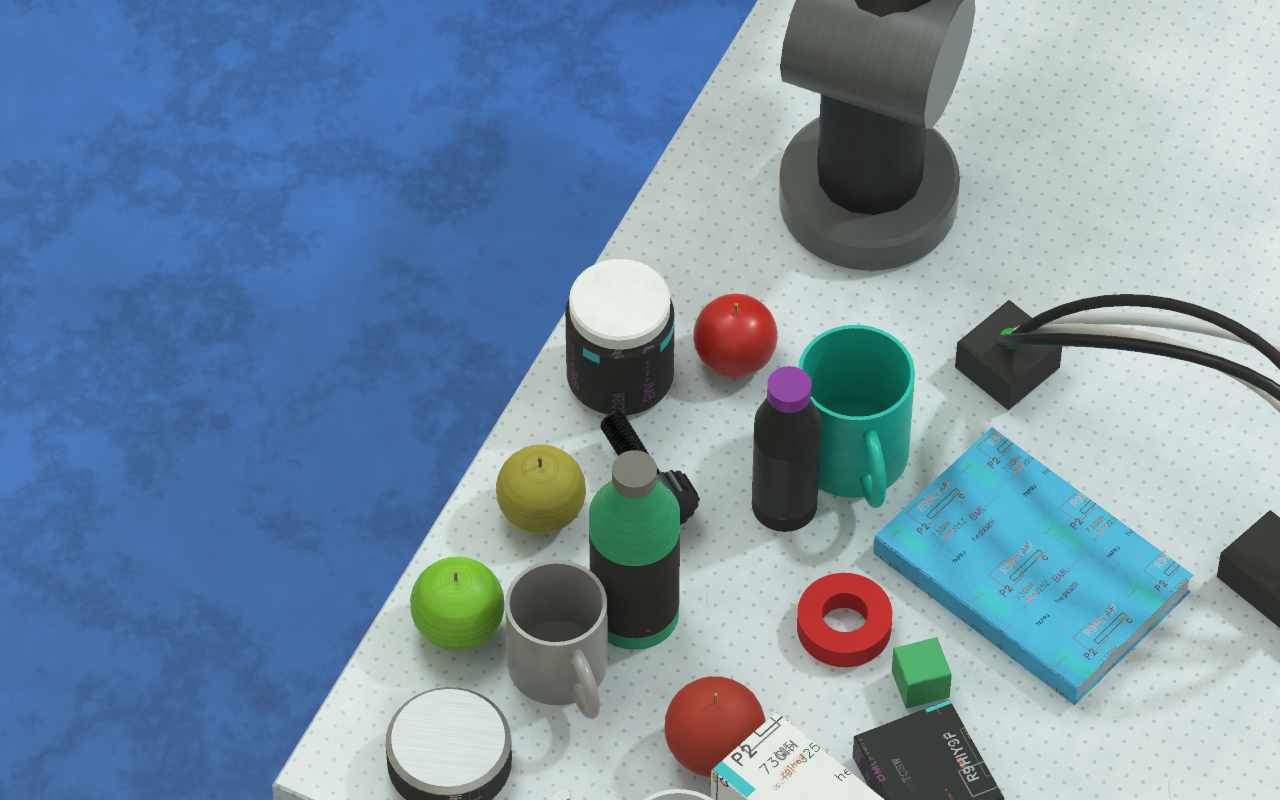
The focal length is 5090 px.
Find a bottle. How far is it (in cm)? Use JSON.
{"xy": [786, 452], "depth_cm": 349.9}
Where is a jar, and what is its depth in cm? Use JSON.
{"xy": [619, 337], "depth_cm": 355.9}
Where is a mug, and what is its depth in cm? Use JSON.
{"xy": [861, 409], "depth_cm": 363.5}
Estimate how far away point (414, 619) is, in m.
3.499
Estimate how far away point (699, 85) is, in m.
4.662
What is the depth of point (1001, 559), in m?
3.540
